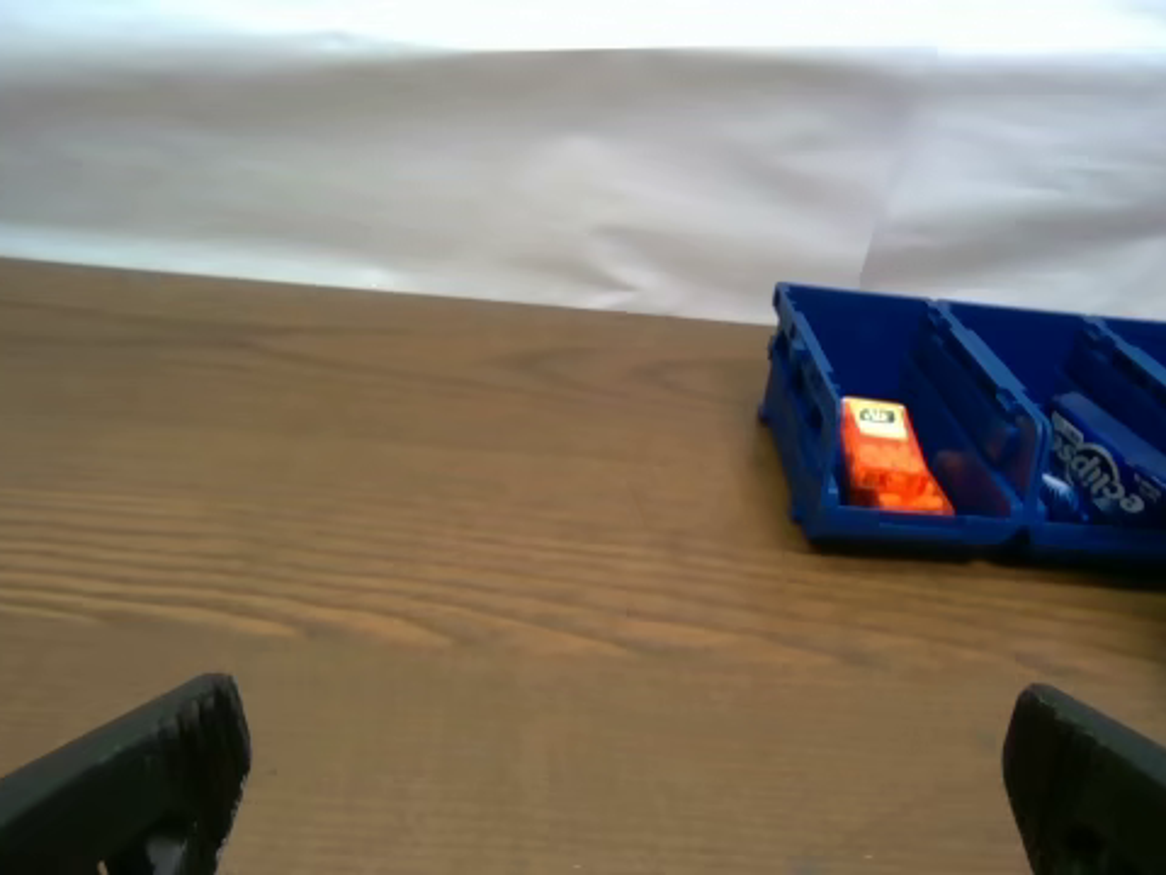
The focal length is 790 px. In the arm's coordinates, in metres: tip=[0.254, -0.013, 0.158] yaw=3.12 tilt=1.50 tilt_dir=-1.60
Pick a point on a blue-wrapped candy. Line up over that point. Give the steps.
Blue-wrapped candy: pixel (1096, 455)
Where the gripper would land: below the image
Error right in the image ≈ 0.251 m
Error up in the image ≈ 0.302 m
Image right, in the arm's axes = (cos(yaw), sin(yaw)) = (cos(3.12), sin(3.12)) = (-1.000, 0.022)
Image up, in the arm's axes = (-sin(yaw), cos(yaw)) = (-0.022, -1.000)
Move = error right · image right + error up · image up = 0.251 · (-1.000, 0.022) + 0.302 · (-0.022, -1.000) = (-0.258, -0.296) m
Target = tip + move = (0.254, -0.013) + (-0.258, -0.296) = (-0.004, -0.309) m
Distance to move = √((-0.258)² + (-0.296)²) = 0.393 m
Already lined up (within 0.02 m)? 0.393 ≥ 0.02, so no
